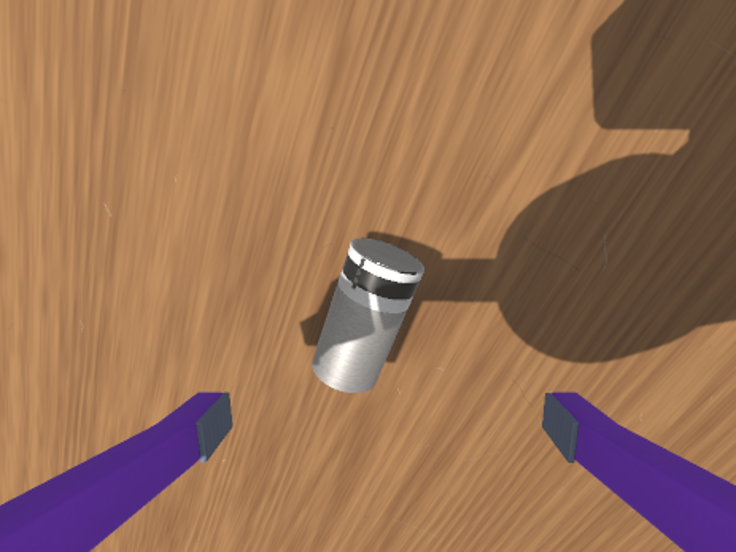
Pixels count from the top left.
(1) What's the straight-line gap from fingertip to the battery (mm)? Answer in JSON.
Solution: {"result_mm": 31}
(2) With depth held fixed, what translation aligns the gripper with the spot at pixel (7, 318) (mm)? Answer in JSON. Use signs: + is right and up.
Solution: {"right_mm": -155, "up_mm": 16}
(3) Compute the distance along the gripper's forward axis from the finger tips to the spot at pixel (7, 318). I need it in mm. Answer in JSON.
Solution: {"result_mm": 49}
